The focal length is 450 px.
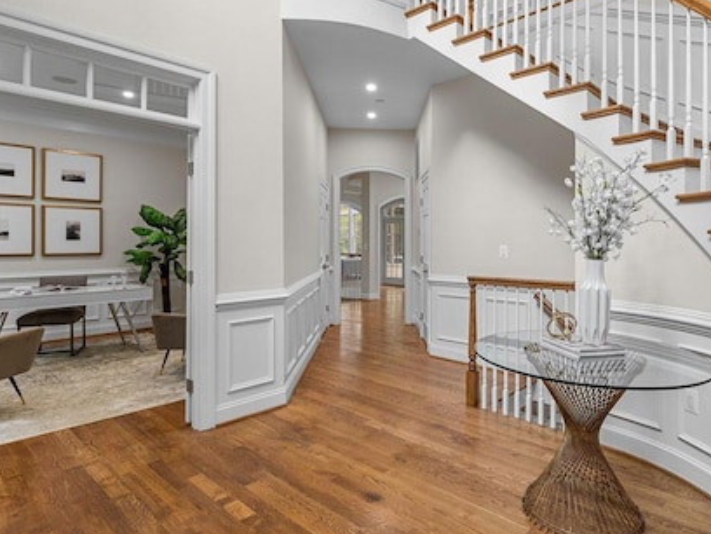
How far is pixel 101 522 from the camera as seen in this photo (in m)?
2.26

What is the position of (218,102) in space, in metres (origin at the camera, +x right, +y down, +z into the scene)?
(-0.90, -1.13, 3.19)

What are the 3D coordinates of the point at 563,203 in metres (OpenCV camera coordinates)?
(1.97, -0.60, 4.00)

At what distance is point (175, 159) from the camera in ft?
22.9

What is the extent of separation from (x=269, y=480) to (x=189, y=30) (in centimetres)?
279

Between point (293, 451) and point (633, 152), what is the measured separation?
2594 mm

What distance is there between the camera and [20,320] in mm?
5246

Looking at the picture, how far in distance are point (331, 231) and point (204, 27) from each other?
401 cm

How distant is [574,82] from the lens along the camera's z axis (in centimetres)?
271

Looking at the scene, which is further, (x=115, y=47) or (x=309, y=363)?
(x=309, y=363)

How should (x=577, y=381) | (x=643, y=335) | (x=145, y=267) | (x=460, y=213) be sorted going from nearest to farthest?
(x=577, y=381) → (x=643, y=335) → (x=460, y=213) → (x=145, y=267)

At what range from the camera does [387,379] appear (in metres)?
4.22

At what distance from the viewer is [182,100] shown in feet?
15.5

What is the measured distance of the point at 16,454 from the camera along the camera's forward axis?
3.01m

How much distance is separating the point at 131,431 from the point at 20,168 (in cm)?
411

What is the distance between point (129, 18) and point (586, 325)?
10.2ft

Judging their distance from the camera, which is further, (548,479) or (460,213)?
(460,213)

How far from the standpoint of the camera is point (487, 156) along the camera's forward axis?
14.9 feet

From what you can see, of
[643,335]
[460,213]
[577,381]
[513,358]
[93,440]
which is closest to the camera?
[577,381]

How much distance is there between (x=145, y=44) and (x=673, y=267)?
11.1 ft

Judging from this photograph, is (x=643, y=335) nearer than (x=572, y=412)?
No

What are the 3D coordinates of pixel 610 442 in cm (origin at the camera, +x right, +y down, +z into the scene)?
(162, 110, 272)

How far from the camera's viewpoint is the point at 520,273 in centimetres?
433
